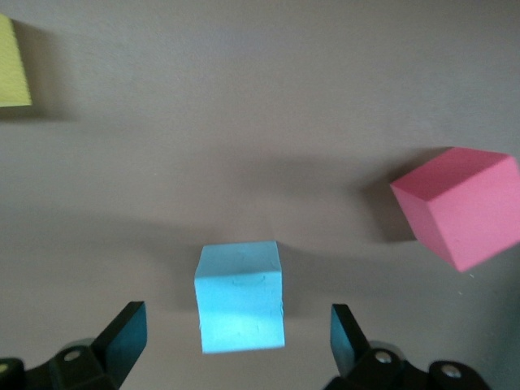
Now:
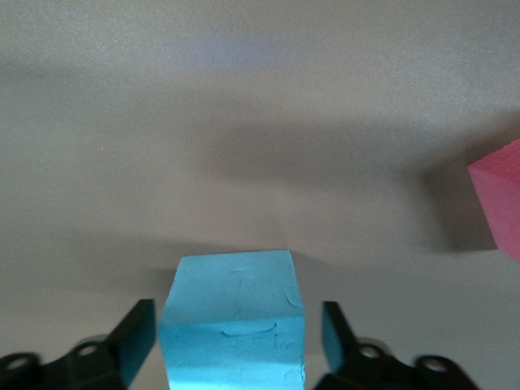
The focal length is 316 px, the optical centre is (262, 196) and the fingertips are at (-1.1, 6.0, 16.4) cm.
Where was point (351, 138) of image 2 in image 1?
[313, 166]
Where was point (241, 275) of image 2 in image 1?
[244, 254]
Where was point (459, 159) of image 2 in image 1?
[383, 179]
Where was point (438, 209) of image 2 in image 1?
[373, 212]
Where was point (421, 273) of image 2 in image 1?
[366, 257]
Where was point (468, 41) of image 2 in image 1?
[381, 107]
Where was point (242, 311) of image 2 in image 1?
[244, 270]
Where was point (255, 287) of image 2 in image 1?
[252, 259]
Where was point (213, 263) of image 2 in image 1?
[225, 248]
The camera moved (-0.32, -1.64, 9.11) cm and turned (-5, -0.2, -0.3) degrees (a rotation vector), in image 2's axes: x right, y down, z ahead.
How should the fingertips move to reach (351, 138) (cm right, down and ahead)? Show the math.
Same point in image 1: (313, 166)
Lens distortion: small
Corrected for the turn = (313, 166) rotated by (5, 0.2, 0.3) degrees = (315, 138)
Parallax in x = 315 - 351 = -36 px
Pixels from centre = 315 - 262 = 53 px
Depth = (focal length * move right - pixels from centre * move ahead) / parallax = (316 * (-0.32) - 53 * 9.11) / (-36) = (-101.12 - 482.83) / (-36) = -583.95 / (-36) = 16.2 cm
Right of the camera = (x - centre x) * depth / focal length = (351 - 262) * 16.2 / 316 = 4.6 cm
Down from the camera = (y - centre y) * depth / focal length = (138 - 196) * 16.2 / 316 = -3.0 cm
Offset = (right, down, depth) - fingertips = (4.6, -3.0, 16.2) - (-1.1, 6.0, 16.4) = (5.7, -9.0, -0.2) cm
Between the fingers? no
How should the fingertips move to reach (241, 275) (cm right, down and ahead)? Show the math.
Same point in image 1: (244, 254)
Lens distortion: small
Corrected for the turn = (244, 254) rotated by (5, 0.2, 0.3) degrees = (245, 226)
Parallax in y = 226 - 275 = -49 px
Pixels from centre = 226 - 196 = 30 px
Depth = (focal length * move down - pixels from centre * move ahead) / parallax = (316 * (-1.64) - 30 * 9.11) / (-49) = (-518.24 - 273.3) / (-49) = -791.54 / (-49) = 16.2 cm
Right of the camera = (x - centre x) * depth / focal length = (241 - 262) * 16.2 / 316 = -1.1 cm
Down from the camera = (y - centre y) * depth / focal length = (275 - 196) * 16.2 / 316 = 4.0 cm
Offset = (right, down, depth) - fingertips = (-1.1, 4.0, 16.2) - (-1.1, 6.0, 16.4) = (0.0, -2.0, -0.2) cm
Between the fingers? no
